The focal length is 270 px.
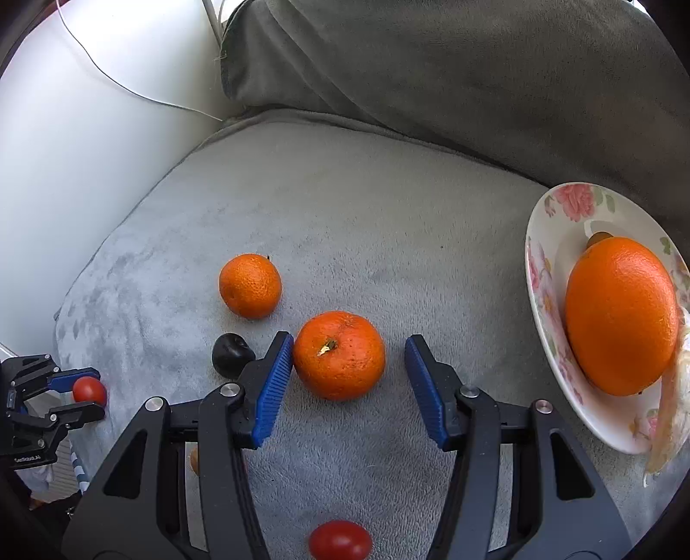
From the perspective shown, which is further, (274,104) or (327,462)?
(274,104)

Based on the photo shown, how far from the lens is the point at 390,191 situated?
7.54 inches

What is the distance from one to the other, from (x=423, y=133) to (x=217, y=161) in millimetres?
245

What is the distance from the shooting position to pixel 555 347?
0.273ft

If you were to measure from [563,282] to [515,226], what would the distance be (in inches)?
2.22

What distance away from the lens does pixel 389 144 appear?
0.231 metres

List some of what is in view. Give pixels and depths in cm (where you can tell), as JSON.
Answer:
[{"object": "grey cushion", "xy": [453, 65], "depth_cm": 13.9}, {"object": "flowered plate", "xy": [544, 276], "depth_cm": 10.6}, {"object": "small cherry tomato", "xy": [340, 539]}, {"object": "large orange", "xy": [620, 315]}, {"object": "dark plum", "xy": [231, 354], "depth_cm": 12.2}]

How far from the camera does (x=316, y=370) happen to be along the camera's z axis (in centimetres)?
9.9

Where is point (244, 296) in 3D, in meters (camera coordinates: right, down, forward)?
(-0.053, 0.013, 0.131)

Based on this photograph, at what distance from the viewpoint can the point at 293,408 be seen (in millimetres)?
115

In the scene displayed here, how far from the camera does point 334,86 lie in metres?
0.232

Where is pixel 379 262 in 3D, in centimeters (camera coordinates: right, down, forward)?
(1.9, -0.5, 15.6)

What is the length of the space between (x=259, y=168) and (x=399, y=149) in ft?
0.462

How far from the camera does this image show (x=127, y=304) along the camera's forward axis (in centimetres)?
17.5

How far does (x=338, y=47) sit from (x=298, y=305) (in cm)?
23.2

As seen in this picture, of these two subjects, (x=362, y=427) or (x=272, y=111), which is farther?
(x=272, y=111)

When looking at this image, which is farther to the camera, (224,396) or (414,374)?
(414,374)

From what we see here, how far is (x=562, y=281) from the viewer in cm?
11.1
